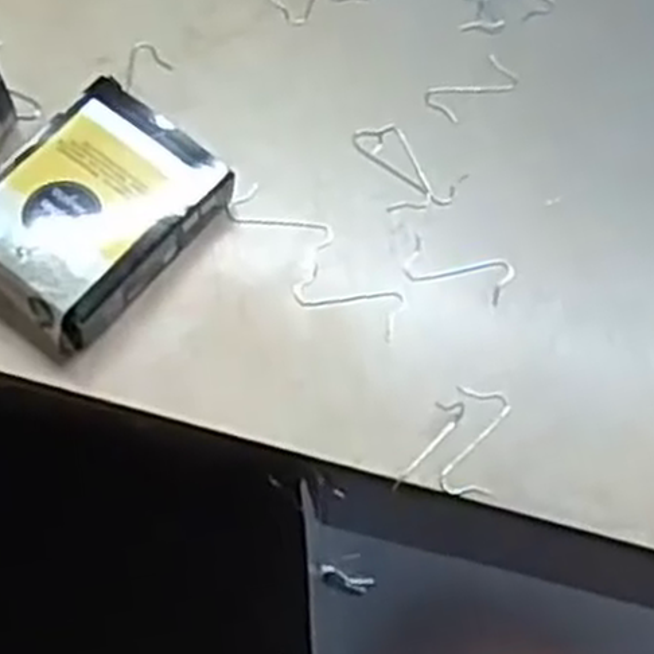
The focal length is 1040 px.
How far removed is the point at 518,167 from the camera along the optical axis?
36.5 centimetres

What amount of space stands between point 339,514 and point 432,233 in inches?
3.84

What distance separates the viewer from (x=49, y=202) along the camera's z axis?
317mm

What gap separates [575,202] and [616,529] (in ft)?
0.371

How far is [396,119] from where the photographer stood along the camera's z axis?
0.367 metres

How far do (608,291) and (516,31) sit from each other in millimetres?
109

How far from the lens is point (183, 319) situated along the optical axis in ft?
1.096

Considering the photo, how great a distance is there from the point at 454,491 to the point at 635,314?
3.55 inches

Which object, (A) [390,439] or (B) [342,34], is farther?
(B) [342,34]

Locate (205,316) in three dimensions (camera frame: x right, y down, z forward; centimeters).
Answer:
(-3.9, -0.3, 33.5)

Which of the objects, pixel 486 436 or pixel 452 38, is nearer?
pixel 486 436

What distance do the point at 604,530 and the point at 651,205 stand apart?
0.119 metres

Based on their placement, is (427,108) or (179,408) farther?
(427,108)

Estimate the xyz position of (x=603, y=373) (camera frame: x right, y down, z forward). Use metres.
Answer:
(0.090, 0.015, 0.339)

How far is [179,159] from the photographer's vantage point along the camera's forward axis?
0.328 m

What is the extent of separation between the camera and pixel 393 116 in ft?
1.207

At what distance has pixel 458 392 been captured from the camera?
0.330m

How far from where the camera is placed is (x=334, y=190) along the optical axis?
0.355 m

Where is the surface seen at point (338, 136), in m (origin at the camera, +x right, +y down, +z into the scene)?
(0.004, -0.067, 0.363)

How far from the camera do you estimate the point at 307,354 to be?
1.089ft

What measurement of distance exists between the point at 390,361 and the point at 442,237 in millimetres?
49
